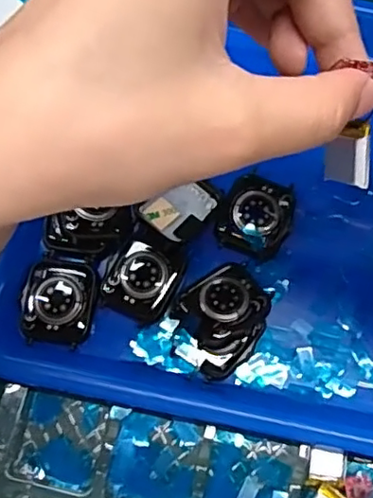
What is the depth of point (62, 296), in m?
0.30
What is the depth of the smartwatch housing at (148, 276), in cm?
31.1
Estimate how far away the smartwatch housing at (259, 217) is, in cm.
32.4
